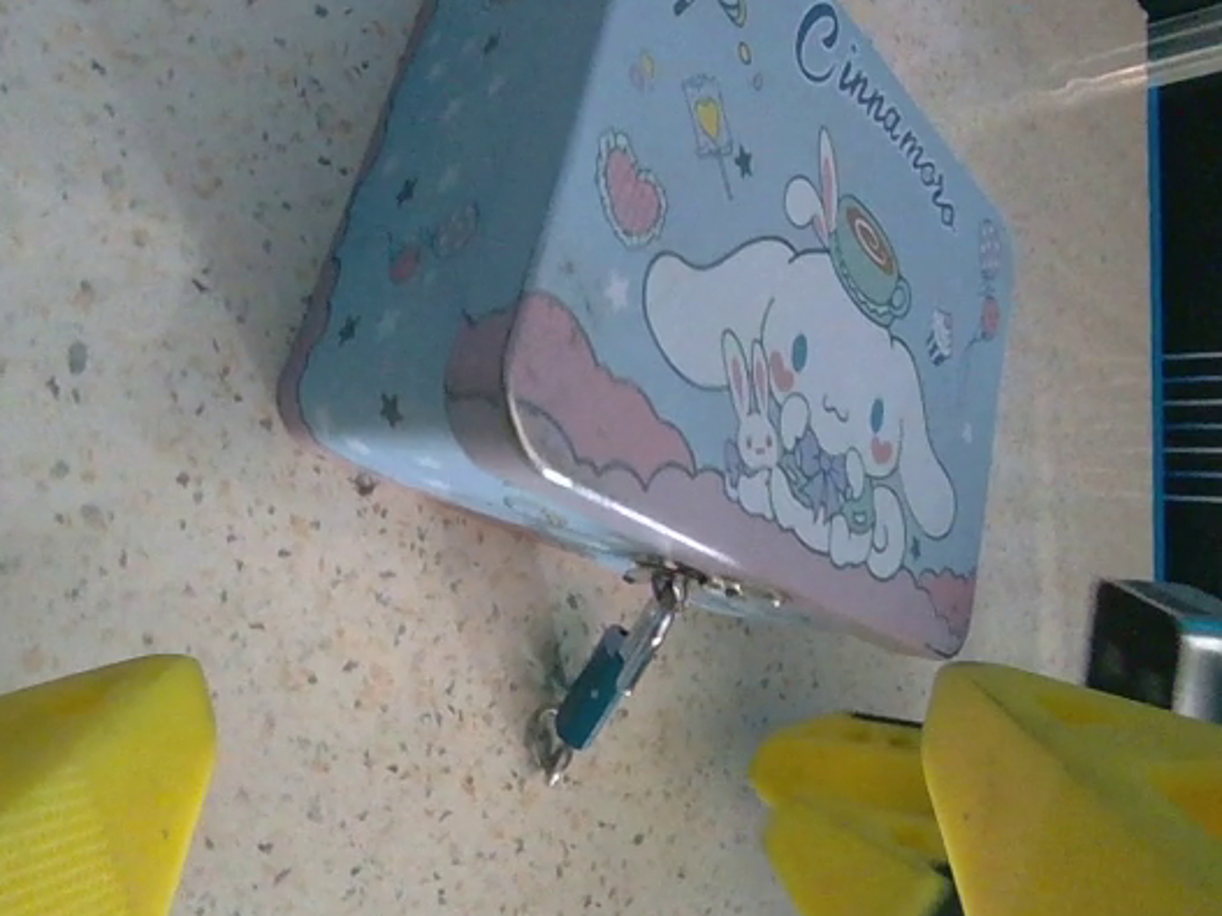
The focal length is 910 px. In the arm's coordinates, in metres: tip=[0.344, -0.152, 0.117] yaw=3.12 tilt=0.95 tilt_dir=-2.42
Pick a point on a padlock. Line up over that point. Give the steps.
Padlock: pixel (594, 696)
Going straight down, the gripper lands at: (163, 600)
Gap right in the picture ≈ 0.095 m
Gap up in the picture ≈ -0.029 m
Picture right, in the arm's axes = (cos(yaw), sin(yaw)) = (cos(3.12), sin(3.12)) = (-1.000, 0.022)
Picture up, in the arm's axes = (-sin(yaw), cos(yaw)) = (-0.022, -1.000)
Move = gap right * picture right + gap up * picture up = 0.095 * (-1.000, 0.022) + (-0.029) * (-0.022, -1.000) = (-0.094, 0.031) m
Target = tip + move = (0.344, -0.152) + (-0.094, 0.031) = (0.250, -0.121) m
Distance to move = sqrt((-0.094)^2 + 0.031^2) = 0.099 m
Lined up before the move (within 0.02 m)? 0.099 >= 0.02, so no
